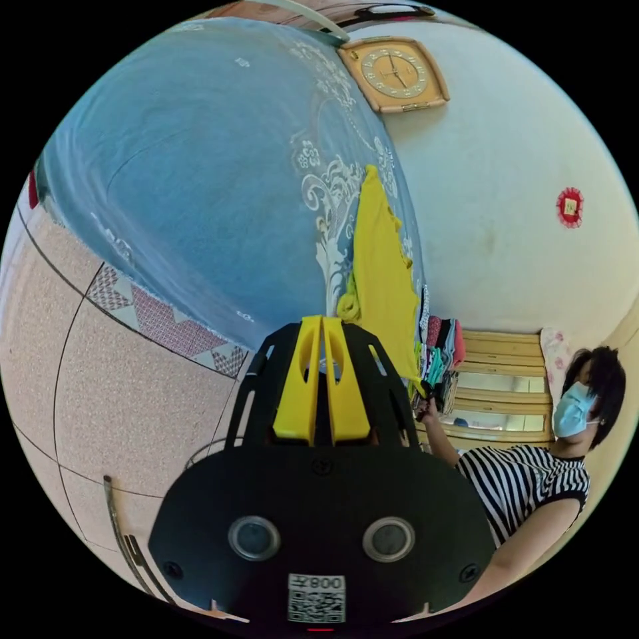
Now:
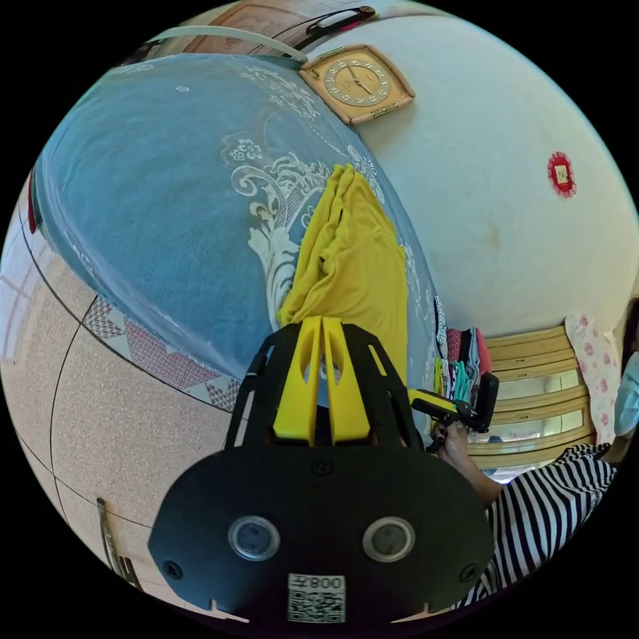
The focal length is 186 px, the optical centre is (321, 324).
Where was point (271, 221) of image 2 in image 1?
[326, 232]
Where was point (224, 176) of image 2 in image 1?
[295, 186]
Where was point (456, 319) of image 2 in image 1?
[438, 307]
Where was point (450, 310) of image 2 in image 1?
[434, 299]
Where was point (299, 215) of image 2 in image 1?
[344, 226]
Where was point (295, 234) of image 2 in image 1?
[342, 245]
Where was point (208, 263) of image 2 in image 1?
[292, 277]
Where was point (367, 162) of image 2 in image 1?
[388, 154]
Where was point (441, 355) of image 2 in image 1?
[421, 340]
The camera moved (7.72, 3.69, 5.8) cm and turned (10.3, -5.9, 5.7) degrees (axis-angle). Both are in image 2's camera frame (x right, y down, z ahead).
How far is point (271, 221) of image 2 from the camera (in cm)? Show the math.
In image 1: (326, 232)
Lens distortion: too large to triangulate
Depth ≈ 18.7 cm
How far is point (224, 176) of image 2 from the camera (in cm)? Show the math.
In image 1: (295, 186)
Lens distortion: too large to triangulate
Depth ≈ 13.6 cm
